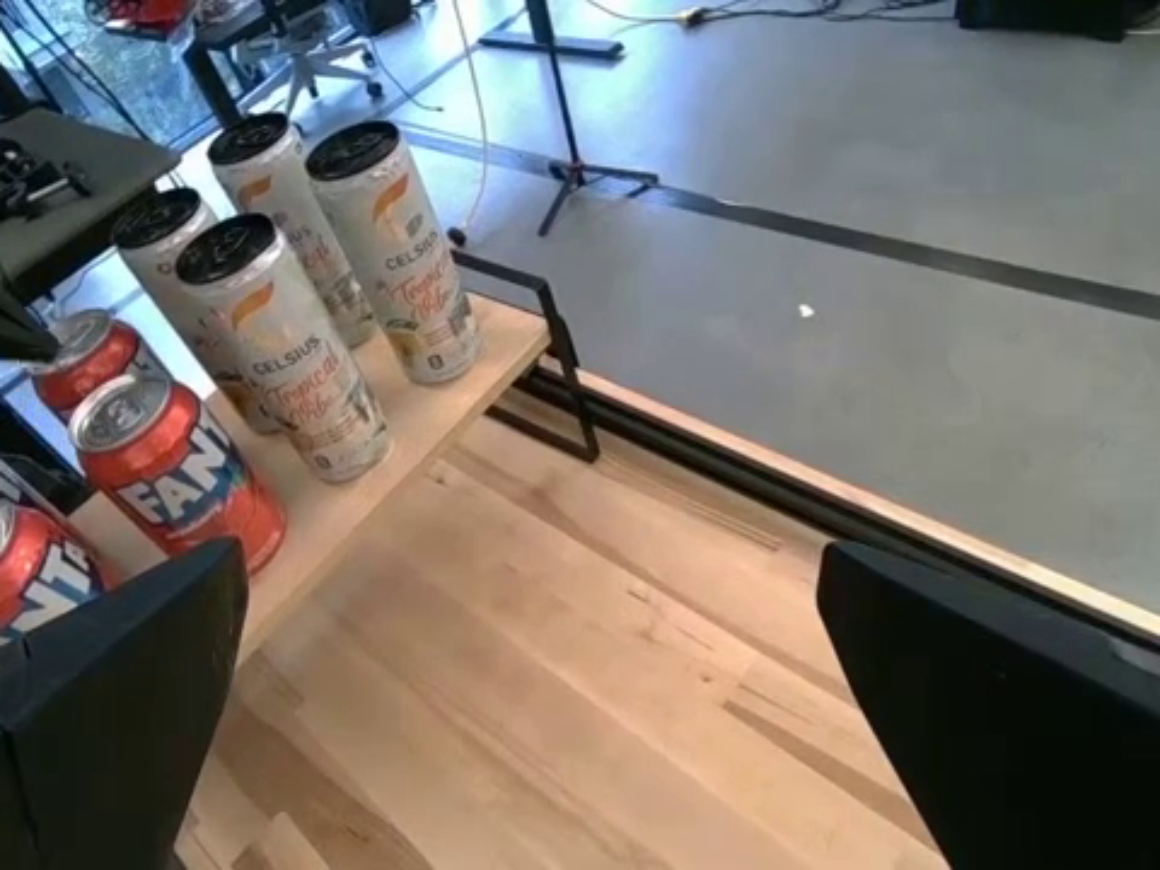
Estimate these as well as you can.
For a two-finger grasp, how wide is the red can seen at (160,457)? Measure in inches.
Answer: 2.4
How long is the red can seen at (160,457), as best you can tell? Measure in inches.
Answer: 5.0
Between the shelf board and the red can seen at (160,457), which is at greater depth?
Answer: shelf board
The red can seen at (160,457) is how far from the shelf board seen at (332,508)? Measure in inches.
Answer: 4.7
